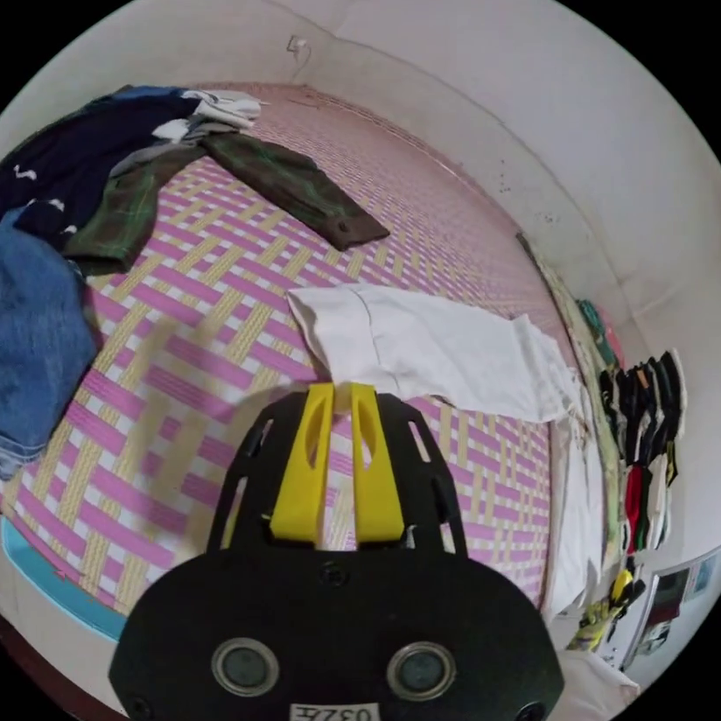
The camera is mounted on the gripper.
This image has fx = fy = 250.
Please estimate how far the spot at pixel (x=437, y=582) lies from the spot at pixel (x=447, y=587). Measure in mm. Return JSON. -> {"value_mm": 3}
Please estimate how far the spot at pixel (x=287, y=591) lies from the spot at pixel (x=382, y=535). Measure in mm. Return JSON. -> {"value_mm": 30}
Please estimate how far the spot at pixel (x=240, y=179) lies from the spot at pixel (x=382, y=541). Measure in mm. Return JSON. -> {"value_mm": 413}
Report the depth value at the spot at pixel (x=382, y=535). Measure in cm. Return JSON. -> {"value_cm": 5.7}
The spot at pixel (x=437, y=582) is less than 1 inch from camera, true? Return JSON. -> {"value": false}
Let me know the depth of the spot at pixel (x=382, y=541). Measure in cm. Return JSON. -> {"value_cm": 5.7}
